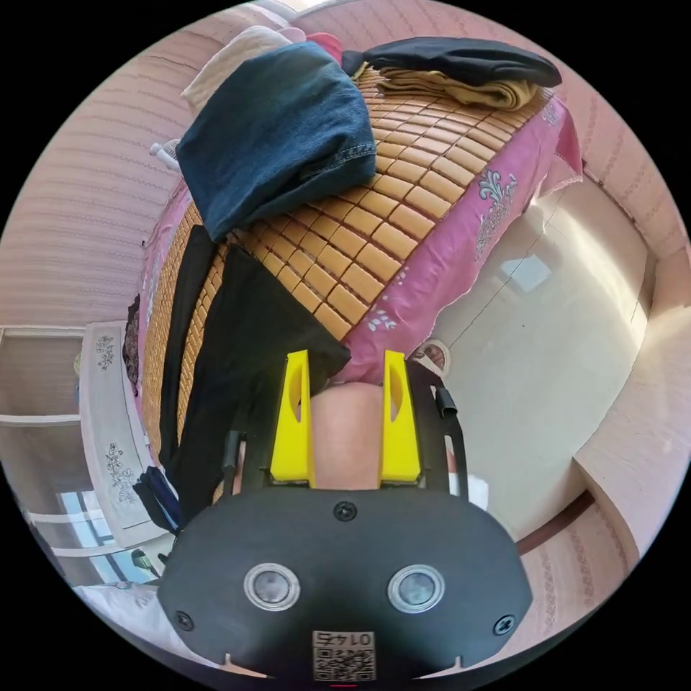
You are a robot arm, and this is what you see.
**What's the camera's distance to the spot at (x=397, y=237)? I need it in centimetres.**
17 cm.

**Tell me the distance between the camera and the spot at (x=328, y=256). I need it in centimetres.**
20 cm.

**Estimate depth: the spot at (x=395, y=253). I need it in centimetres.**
17 cm.

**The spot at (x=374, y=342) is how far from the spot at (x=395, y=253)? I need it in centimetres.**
9 cm.

